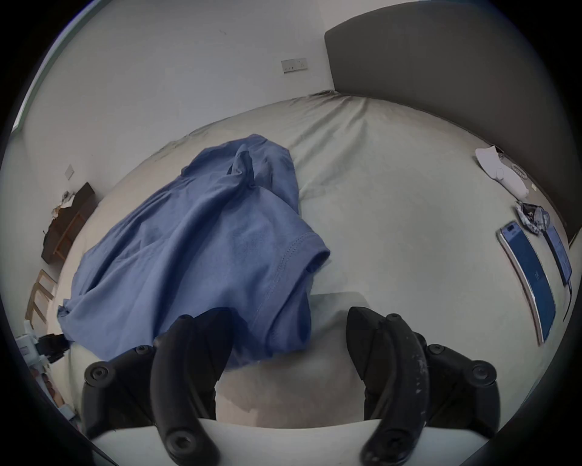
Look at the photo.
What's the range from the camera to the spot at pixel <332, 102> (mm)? approximately 585 millimeters
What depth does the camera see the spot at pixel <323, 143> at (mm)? approximately 282 millimeters
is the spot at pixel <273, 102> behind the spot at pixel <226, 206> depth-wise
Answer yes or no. yes
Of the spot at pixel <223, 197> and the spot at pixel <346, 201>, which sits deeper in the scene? the spot at pixel <223, 197>
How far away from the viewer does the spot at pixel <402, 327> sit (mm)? approximately 83 millimeters
